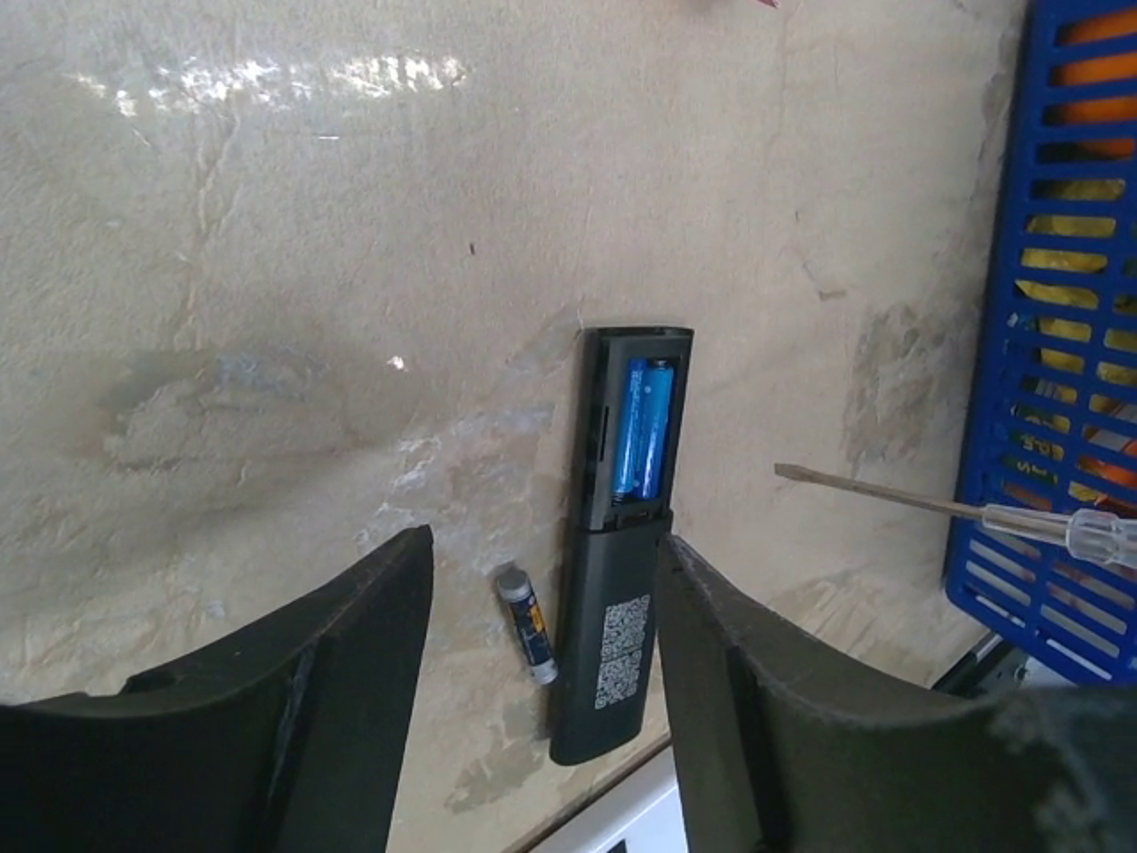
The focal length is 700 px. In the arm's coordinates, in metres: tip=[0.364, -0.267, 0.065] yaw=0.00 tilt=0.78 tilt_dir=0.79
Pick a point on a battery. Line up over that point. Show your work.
Battery: pixel (661, 374)
Going straight down, the gripper lands at: (438, 473)
Gap right in the image ≈ 0.067 m
Gap up in the image ≈ 0.021 m
Image right, in the arm's axes = (cos(yaw), sin(yaw)) = (cos(0.00), sin(0.00)) = (1.000, 0.000)
Image up, in the arm's axes = (-sin(yaw), cos(yaw)) = (0.000, 1.000)
Move = gap right * image right + gap up * image up = 0.067 * (1.000, 0.000) + 0.021 * (0.000, 1.000) = (0.067, 0.021) m
New position = tip + move = (0.364, -0.267) + (0.067, 0.021) = (0.431, -0.246) m
Length of the move = sqrt(0.067^2 + 0.021^2) = 0.070 m
Lined up before the move (within 0.02 m)? 0.070 >= 0.02, so no
